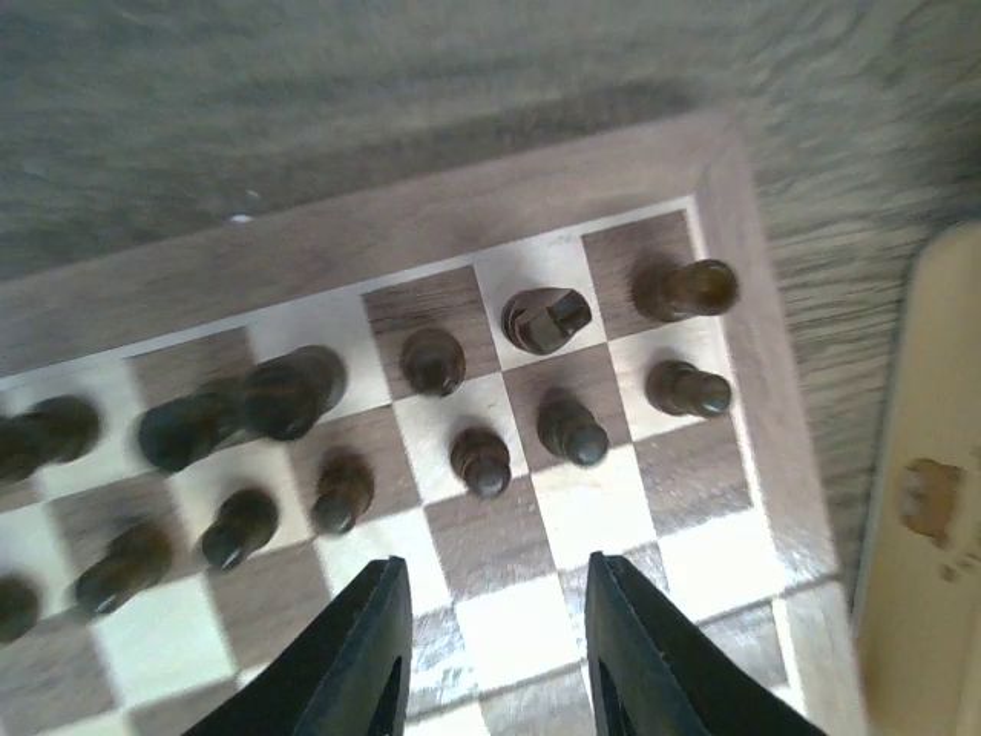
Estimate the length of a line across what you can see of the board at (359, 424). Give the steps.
Actual size ≈ 19.3 cm
Endpoints: (106, 426), (805, 423)
Apparent size = √((805 - 106)² + (426 - 423)²) = 699 px
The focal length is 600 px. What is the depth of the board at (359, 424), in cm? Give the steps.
Depth = focal length · actual size / apparent size = 600 · 19.3 / 699 = 16.6 cm
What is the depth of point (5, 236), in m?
0.169
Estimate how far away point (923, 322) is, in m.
0.197
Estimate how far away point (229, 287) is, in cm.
15.4
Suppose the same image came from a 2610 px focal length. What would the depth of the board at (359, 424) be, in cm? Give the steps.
Depth = focal length · actual size / apparent size = 2610 · 19.3 / 699 = 72.1 cm
